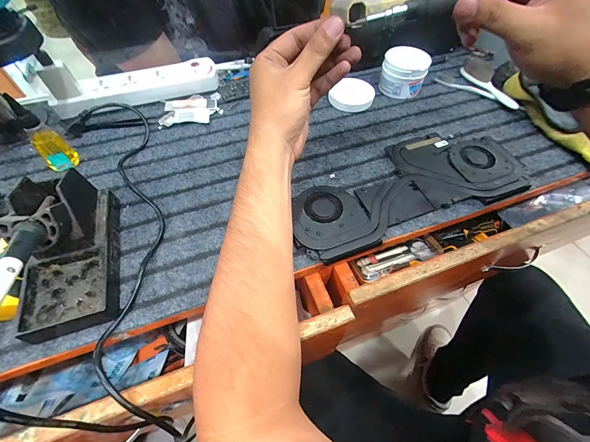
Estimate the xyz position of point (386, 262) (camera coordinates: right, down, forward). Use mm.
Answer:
(140, 64, 433)

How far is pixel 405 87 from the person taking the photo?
0.488m

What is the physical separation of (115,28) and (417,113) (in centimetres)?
64.9

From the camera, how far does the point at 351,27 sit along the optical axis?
0.473 m

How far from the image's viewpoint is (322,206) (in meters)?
0.362

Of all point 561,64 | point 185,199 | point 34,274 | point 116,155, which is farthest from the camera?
point 116,155

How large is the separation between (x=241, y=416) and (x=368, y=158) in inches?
13.92

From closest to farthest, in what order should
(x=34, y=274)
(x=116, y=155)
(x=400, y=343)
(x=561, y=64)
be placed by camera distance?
(x=561, y=64), (x=34, y=274), (x=116, y=155), (x=400, y=343)

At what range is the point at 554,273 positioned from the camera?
119.4cm

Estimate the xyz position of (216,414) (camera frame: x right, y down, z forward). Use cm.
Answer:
(-5.3, 13.1, 19.2)

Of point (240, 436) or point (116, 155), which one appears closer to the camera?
point (240, 436)

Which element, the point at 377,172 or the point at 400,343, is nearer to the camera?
the point at 377,172

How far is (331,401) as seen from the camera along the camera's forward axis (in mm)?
436

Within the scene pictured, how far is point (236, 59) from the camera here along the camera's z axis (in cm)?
55.7

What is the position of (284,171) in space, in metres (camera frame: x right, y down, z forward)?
(-0.010, -0.047, 0.269)

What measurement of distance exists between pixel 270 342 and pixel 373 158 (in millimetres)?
309

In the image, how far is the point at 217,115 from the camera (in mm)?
473

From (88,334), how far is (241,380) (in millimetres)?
185

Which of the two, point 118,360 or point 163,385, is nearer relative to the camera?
point 163,385

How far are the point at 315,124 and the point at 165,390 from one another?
15.89 inches

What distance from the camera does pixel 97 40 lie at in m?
0.618

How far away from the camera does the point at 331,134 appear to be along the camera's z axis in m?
0.451

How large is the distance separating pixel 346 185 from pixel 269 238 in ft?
0.613
